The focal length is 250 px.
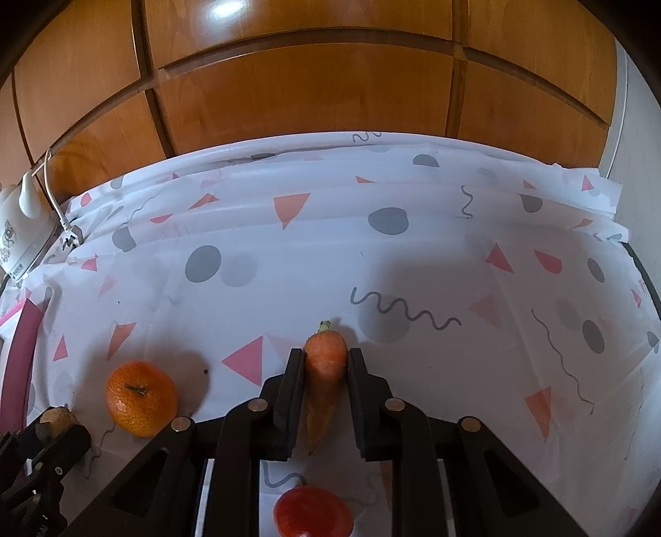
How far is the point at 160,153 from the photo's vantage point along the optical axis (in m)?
0.267

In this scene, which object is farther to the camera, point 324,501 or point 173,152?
point 173,152

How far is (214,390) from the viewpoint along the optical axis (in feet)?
0.379

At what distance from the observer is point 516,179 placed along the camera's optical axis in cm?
22.7

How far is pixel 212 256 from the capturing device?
0.567 ft

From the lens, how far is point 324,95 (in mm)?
231

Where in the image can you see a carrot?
[324,372]

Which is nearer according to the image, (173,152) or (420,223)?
(420,223)

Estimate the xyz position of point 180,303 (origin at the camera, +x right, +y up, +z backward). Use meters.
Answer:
(-0.096, -0.010, -0.151)

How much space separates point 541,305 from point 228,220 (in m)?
0.239

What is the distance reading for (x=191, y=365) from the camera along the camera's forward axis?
0.124 meters

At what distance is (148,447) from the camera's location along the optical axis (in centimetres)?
5.0

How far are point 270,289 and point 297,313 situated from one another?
0.081 feet

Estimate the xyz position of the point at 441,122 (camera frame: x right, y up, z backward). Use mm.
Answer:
(147, 209, -246)

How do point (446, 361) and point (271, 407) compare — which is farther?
point (446, 361)

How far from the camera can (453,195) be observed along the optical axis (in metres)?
0.167

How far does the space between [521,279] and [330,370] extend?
0.153 m

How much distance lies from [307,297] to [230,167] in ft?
0.658
